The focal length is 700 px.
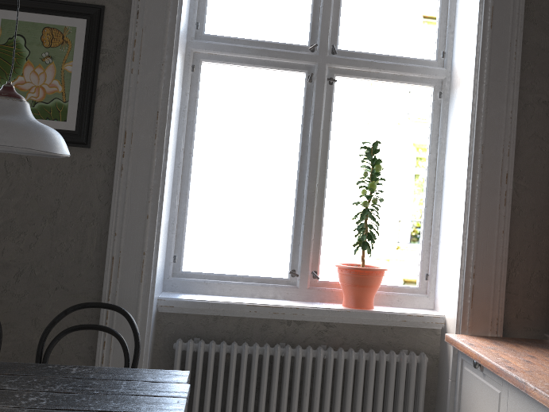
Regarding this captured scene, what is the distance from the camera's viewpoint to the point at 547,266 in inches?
126

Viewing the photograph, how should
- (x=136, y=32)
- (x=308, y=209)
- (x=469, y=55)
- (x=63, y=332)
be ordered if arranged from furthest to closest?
1. (x=308, y=209)
2. (x=469, y=55)
3. (x=136, y=32)
4. (x=63, y=332)

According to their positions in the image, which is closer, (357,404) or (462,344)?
(462,344)

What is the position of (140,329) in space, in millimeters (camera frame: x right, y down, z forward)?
(-563, 521, 3063)

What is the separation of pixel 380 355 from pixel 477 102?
1.25m

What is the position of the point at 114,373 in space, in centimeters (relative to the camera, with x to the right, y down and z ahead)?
(-56, 58, 255)

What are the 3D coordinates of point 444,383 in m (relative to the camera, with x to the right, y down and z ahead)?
(0.79, 0.83, 3.27)

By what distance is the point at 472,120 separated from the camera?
3.16 m

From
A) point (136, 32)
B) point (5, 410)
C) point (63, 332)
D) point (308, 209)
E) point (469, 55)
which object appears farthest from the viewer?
point (308, 209)

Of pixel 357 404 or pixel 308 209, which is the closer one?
pixel 357 404

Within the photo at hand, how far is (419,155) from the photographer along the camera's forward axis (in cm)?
717

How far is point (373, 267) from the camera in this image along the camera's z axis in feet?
11.3

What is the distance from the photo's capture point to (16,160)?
305cm

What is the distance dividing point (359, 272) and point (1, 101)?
71.2 inches

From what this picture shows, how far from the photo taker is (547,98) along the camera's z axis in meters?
3.19

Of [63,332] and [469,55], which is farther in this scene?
[469,55]

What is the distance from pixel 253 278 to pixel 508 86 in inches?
60.0

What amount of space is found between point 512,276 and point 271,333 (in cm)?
115

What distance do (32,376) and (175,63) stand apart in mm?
1400

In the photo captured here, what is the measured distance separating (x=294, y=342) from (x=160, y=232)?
822 mm

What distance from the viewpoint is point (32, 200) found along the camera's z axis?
3.06 metres

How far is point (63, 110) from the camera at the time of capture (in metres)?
3.06

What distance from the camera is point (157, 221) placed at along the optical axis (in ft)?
10.1
